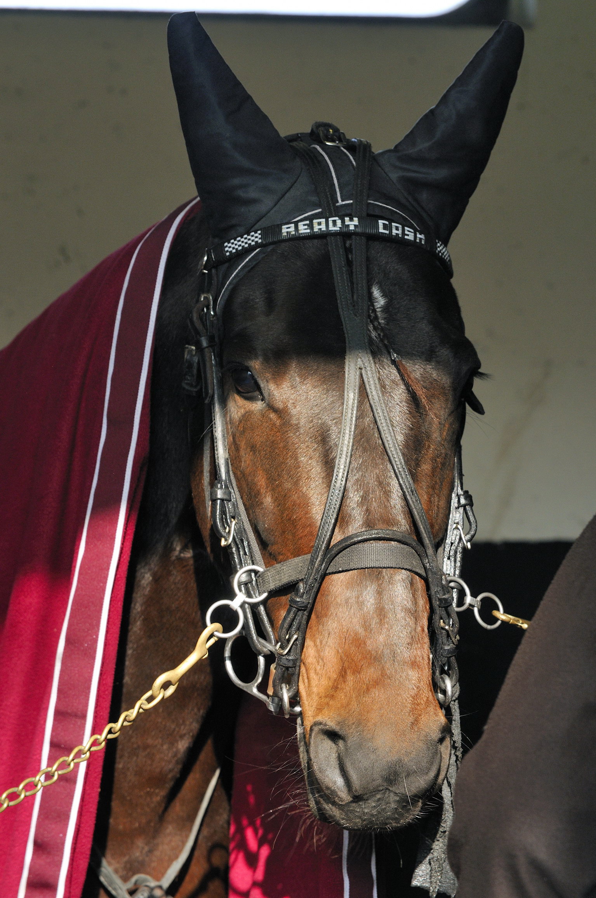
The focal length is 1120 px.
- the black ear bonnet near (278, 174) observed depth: 99 centimeters
